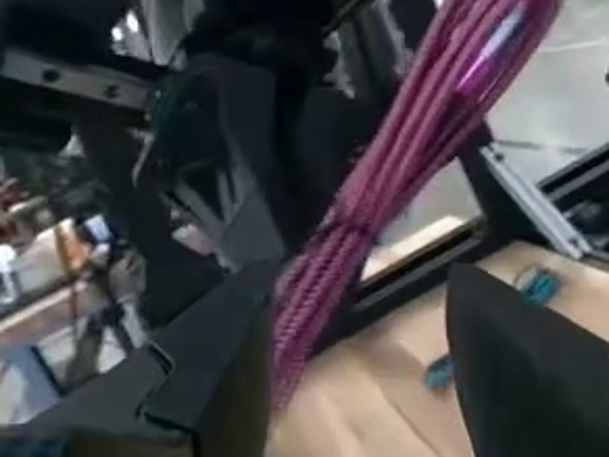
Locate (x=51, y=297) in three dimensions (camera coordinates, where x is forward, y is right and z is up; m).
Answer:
(1.836, -0.684, -0.183)

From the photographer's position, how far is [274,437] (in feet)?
2.05

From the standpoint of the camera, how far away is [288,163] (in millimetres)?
223

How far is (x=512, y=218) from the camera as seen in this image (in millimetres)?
761

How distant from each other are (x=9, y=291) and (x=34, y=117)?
1.94 m

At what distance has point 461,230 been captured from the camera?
32.48 inches

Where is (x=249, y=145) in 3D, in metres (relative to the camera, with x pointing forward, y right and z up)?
(0.211, -0.017, 0.026)

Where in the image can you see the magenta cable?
(420,119)

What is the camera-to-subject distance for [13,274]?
6.590 ft

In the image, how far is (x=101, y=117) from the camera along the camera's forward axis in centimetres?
23.2

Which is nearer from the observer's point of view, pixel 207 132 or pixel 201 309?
pixel 201 309

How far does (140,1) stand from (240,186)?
0.14 metres

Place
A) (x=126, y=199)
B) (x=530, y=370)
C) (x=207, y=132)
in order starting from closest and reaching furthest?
1. (x=530, y=370)
2. (x=207, y=132)
3. (x=126, y=199)

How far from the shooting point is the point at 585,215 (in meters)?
0.79

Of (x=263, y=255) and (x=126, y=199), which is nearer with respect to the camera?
(x=263, y=255)

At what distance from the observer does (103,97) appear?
21.8cm

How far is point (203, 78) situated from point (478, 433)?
0.487ft

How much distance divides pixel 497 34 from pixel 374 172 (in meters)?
0.05
